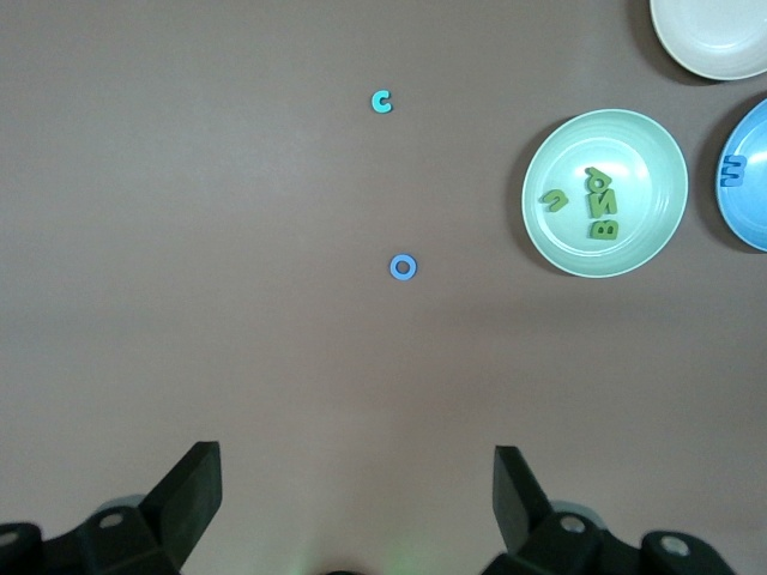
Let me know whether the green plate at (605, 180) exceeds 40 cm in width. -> No.
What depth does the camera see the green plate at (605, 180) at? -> Approximately 56.8 cm.
